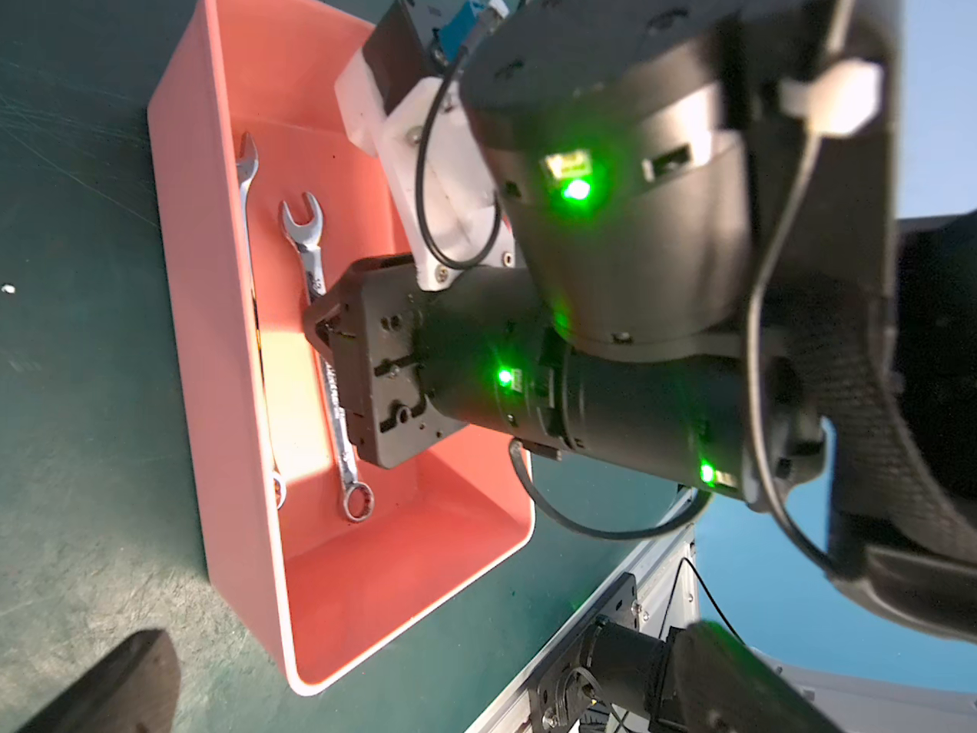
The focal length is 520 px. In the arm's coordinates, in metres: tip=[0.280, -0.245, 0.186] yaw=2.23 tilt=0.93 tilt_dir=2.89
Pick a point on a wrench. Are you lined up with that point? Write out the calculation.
Wrench: pixel (303, 235)
Spot straight below the gripper: (129, 462)
Offset right in the picture ≈ 0.077 m
Offset up in the picture ≈ 0.097 m
Picture right, in the arm's axes = (cos(yaw), sin(yaw)) = (cos(2.23), sin(2.23)) = (-0.612, 0.790)
Picture up, in the arm's axes = (-sin(yaw), cos(yaw)) = (-0.790, -0.612)
Move = offset right × picture right + offset up × picture up = 0.077 × (-0.612, 0.790) + 0.097 × (-0.790, -0.612) = (-0.124, 0.001) m
Target = tip + move = (0.280, -0.245) + (-0.124, 0.001) = (0.156, -0.244) m
Distance to move = √((-0.124)² + 0.001²) = 0.124 m
Lined up (within 0.02 m)? 0.124 ≥ 0.02, so no
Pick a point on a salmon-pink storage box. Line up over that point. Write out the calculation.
Salmon-pink storage box: pixel (329, 584)
Spot straight below the gripper: (129, 462)
Offset right in the picture ≈ 0.077 m
Offset up in the picture ≈ -0.061 m
Picture right, in the arm's axes = (cos(yaw), sin(yaw)) = (cos(2.23), sin(2.23)) = (-0.612, 0.790)
Picture up, in the arm's axes = (-sin(yaw), cos(yaw)) = (-0.790, -0.612)
Move = offset right × picture right + offset up × picture up = 0.077 × (-0.612, 0.790) + (-0.061) × (-0.790, -0.612) = (0.001, 0.098) m
Target = tip + move = (0.280, -0.245) + (0.001, 0.098) = (0.281, -0.147) m
Distance to move = √(0.001² + 0.098²) = 0.098 m
Lined up to begin with (within 0.02 m)? 0.098 ≥ 0.02, so no
